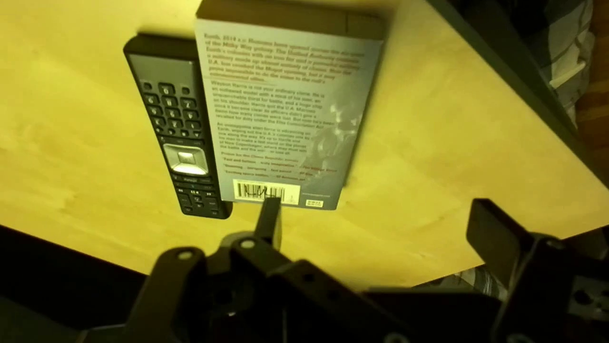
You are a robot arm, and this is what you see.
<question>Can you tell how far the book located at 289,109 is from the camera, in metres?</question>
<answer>0.242 metres</answer>
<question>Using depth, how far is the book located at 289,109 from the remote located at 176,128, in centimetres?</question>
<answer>9.0 centimetres</answer>
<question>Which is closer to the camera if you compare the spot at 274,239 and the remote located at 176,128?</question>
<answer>the spot at 274,239</answer>
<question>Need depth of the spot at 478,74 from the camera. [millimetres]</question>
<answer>236 millimetres</answer>
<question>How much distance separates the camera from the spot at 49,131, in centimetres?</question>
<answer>32.1 centimetres</answer>
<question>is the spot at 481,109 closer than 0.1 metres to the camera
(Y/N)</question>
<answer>N</answer>
